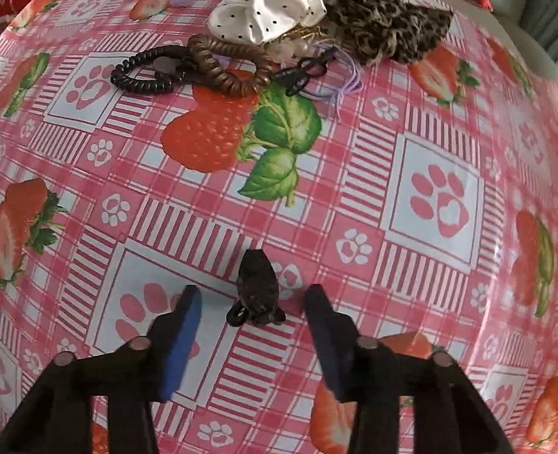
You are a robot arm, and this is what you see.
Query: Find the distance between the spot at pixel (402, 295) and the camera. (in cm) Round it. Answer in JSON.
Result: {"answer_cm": 13}
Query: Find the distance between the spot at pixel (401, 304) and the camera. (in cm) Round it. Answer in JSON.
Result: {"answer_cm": 13}
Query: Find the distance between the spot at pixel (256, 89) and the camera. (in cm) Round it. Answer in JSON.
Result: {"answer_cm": 14}
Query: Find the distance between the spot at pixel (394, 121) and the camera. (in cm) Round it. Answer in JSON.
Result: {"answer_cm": 15}
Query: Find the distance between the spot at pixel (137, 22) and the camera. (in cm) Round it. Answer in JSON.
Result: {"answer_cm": 16}
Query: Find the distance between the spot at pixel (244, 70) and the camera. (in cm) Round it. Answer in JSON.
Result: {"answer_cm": 15}
